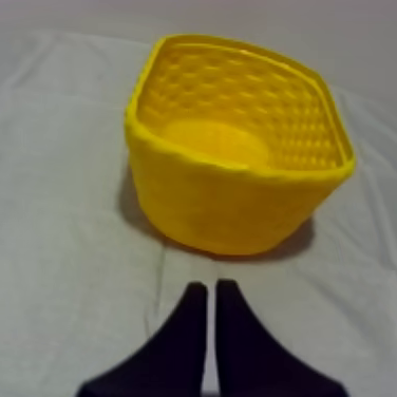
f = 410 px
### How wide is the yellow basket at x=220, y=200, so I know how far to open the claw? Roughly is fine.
16 cm

